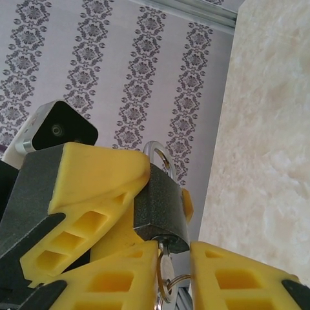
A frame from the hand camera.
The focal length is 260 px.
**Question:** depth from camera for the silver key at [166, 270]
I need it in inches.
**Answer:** 3.7

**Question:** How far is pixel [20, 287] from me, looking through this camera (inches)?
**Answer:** 4.1

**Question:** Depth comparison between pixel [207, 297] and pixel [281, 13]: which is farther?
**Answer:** pixel [281, 13]

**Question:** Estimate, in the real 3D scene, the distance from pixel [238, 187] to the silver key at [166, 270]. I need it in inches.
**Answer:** 15.5

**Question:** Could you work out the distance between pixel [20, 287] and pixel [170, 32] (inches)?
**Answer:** 27.0

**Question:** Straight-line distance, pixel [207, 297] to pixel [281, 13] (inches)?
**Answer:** 19.7

